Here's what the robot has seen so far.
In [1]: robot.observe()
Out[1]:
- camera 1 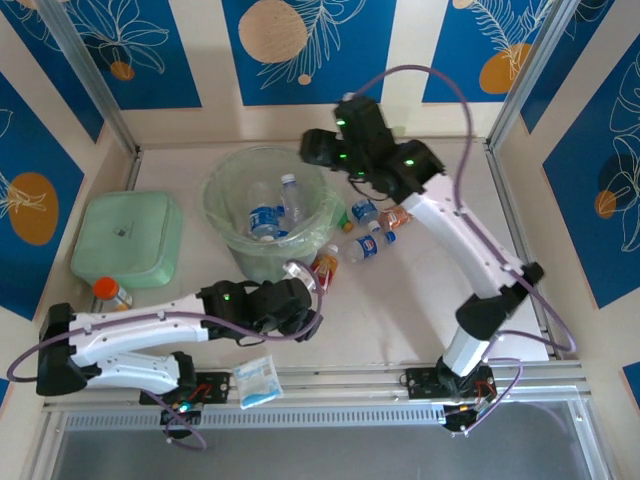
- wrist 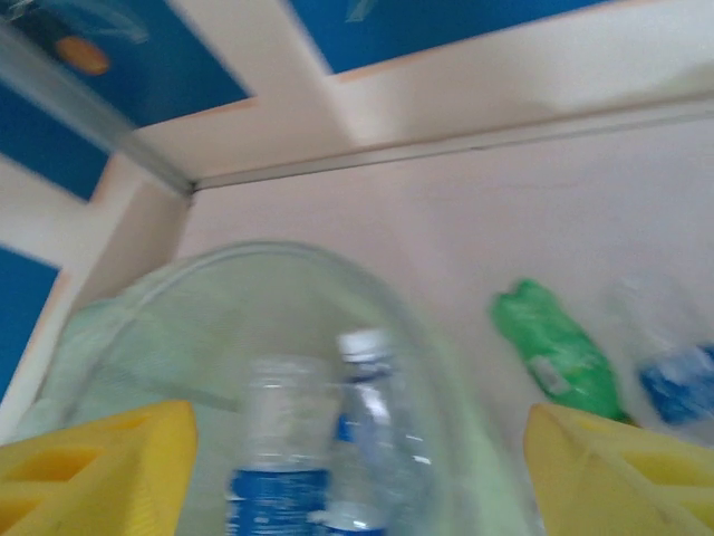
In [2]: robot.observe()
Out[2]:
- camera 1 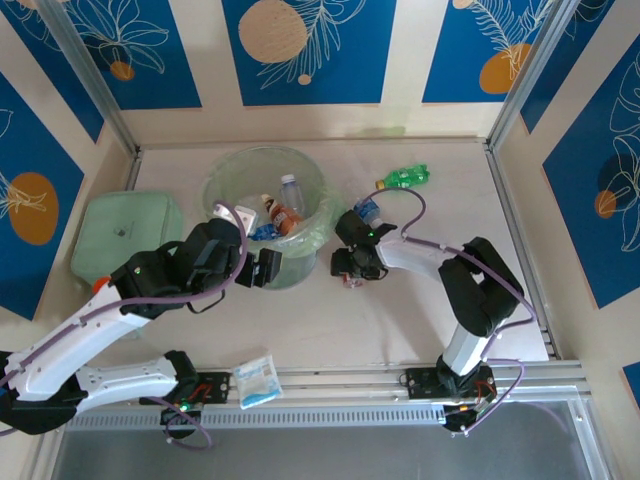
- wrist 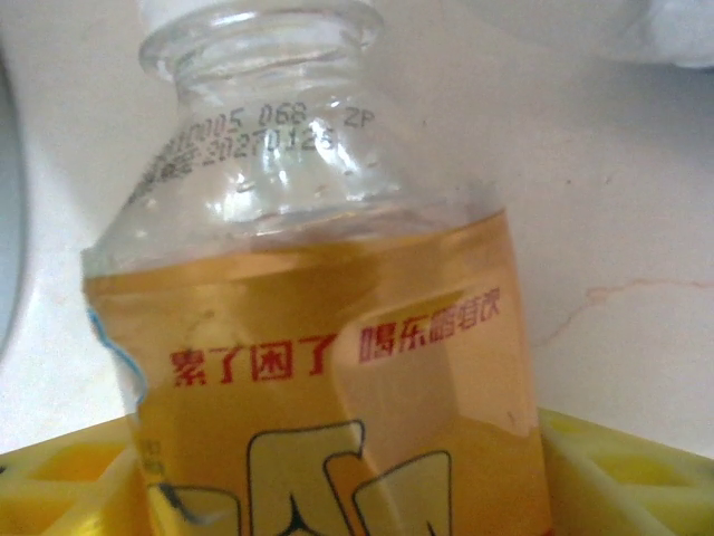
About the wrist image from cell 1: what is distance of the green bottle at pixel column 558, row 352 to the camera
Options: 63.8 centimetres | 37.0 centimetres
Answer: 37.0 centimetres
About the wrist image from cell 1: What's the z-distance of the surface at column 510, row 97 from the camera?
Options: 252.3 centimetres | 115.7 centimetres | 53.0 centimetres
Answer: 53.0 centimetres
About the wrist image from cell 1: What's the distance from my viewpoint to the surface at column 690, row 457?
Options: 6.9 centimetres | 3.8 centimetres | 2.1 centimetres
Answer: 6.9 centimetres
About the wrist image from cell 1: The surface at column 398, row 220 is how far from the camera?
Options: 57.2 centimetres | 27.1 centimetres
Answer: 57.2 centimetres
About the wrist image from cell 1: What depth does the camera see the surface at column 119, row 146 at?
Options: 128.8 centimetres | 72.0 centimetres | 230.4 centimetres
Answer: 72.0 centimetres
